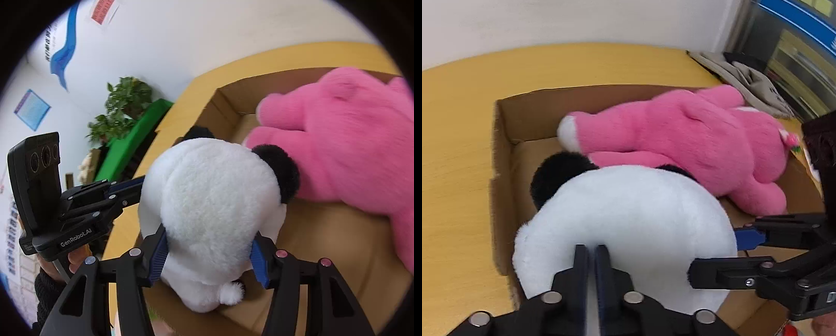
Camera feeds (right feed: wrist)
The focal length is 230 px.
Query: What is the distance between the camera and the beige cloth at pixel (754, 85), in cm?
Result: 63.5
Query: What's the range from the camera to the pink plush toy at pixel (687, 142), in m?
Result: 0.247
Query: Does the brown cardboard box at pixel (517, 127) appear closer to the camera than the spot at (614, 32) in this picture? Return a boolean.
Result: true
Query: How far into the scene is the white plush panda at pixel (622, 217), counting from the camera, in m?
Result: 0.128
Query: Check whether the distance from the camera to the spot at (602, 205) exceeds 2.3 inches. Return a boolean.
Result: true
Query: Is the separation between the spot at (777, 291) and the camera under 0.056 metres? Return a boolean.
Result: false
